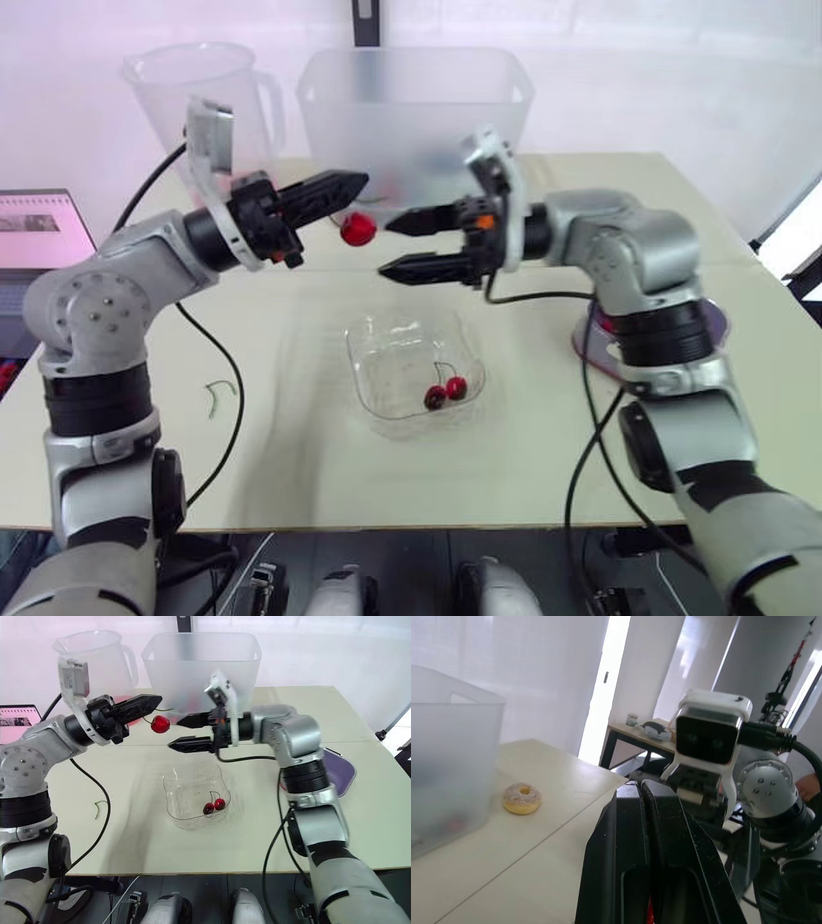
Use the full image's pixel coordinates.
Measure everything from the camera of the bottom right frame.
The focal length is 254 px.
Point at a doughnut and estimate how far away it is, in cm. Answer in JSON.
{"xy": [521, 798], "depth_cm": 49.1}
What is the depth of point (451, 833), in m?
0.384
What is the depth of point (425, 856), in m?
0.353
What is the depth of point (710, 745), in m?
0.179
